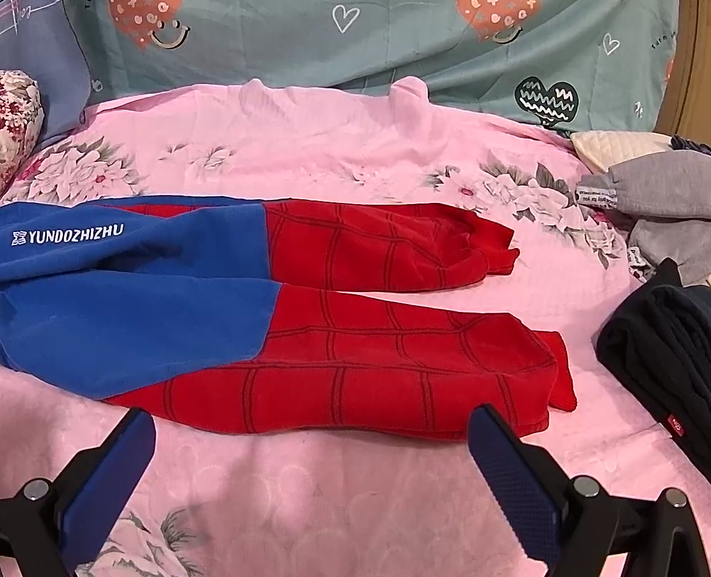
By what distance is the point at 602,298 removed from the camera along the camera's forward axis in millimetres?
329

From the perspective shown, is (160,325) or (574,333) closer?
(160,325)

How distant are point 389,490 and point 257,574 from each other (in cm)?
8.4

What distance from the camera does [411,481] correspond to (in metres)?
0.19

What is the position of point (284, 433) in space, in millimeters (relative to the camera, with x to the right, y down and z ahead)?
(-40, 84, 203)

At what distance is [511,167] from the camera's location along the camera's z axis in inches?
18.54

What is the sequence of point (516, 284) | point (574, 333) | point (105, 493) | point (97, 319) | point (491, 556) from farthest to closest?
point (516, 284)
point (574, 333)
point (97, 319)
point (491, 556)
point (105, 493)

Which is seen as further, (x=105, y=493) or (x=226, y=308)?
(x=226, y=308)

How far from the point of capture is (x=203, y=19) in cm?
45.4

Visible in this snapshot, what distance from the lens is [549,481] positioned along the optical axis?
0.07 metres

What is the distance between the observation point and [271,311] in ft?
0.85

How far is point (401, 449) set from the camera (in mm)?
204

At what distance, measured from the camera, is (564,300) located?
0.32 m

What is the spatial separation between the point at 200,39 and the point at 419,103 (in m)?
0.37

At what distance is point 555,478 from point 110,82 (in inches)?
32.10

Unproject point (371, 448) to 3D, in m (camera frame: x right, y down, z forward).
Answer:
(0.011, 0.092, 0.203)

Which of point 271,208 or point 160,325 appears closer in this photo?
point 160,325

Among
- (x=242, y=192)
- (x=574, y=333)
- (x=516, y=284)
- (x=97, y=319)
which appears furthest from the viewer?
(x=242, y=192)

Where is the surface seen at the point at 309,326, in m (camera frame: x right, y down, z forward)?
(-0.031, 0.026, 0.254)

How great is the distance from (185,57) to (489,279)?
58.9 cm

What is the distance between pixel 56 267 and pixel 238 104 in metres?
0.42

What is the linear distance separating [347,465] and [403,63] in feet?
1.91

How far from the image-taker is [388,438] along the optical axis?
209mm
